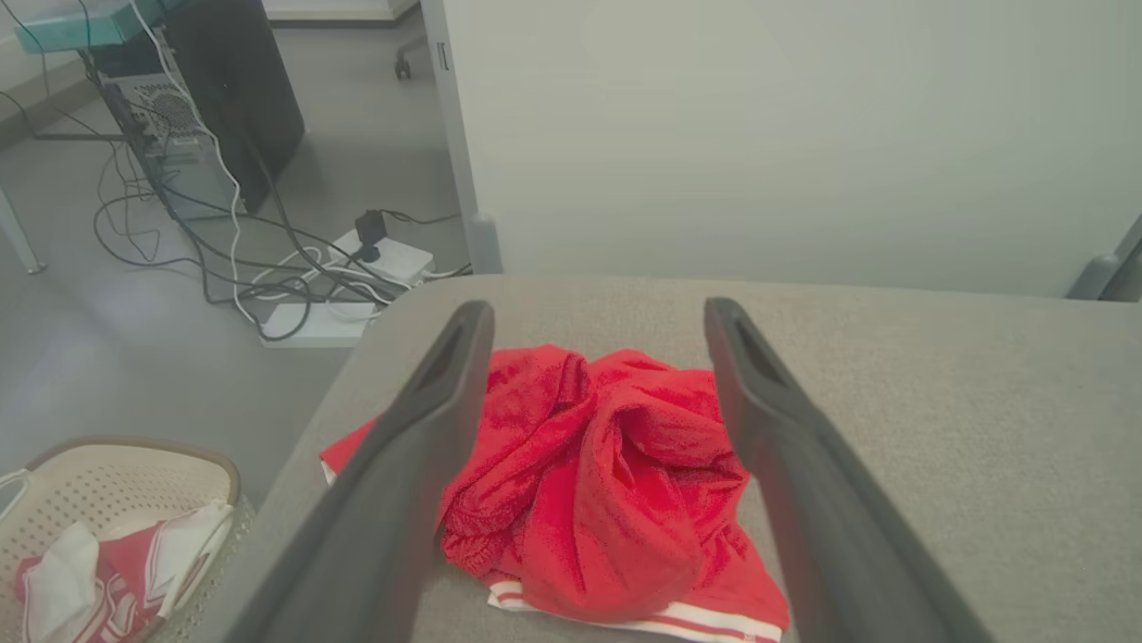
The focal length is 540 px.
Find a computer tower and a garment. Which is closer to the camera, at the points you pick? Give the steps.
Computer tower: at (212, 35), depth ~ 121.9 cm
Garment: at (590, 499), depth ~ 25.8 cm
Compare the depths: 25.8 < 121.9
Closer: garment
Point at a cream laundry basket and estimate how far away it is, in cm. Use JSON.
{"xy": [115, 483], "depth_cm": 67.0}
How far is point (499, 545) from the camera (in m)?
0.287
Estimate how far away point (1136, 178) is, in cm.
69.4
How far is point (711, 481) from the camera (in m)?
0.304
